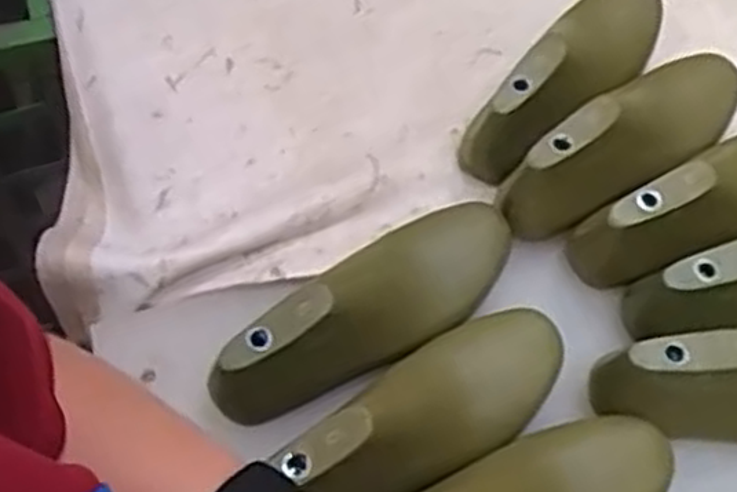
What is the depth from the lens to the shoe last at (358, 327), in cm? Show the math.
Edges: (213, 401), (509, 228)
Real size parallel to the image plane ~ 22.4 cm
Size in pixels = sqrt((509 - 213)**2 + (401 - 228)**2) = 343 px
Focal length ~ 940 px
Depth = focal length * real size / size in pixels = 940 * 22.4 / 343 = 61.4 cm
